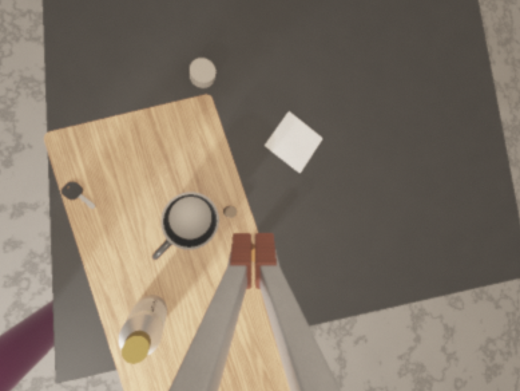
Question: In the gripper's camera frame: up or down to point at the bottle?
Answer: down

Question: After going 1 inch forward, am I still short of the bottle?
Answer: yep

Question: Could you tell me the side and height adjustment to line the gripper up with the cap?
Answer: left 3.3 inches, up 1.9 inches

